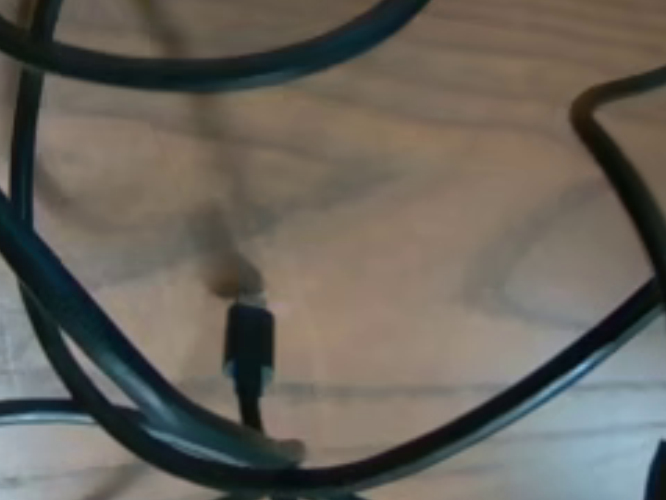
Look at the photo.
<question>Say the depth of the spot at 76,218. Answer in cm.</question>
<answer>19.8 centimeters</answer>
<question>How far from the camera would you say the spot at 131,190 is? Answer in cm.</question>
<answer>20.3 centimeters</answer>
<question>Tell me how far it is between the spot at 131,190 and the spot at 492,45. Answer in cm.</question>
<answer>10.6 centimeters</answer>
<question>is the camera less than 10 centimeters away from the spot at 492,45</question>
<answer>no</answer>
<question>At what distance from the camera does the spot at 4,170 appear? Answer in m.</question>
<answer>0.186 meters</answer>
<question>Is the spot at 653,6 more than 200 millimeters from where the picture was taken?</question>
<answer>yes</answer>
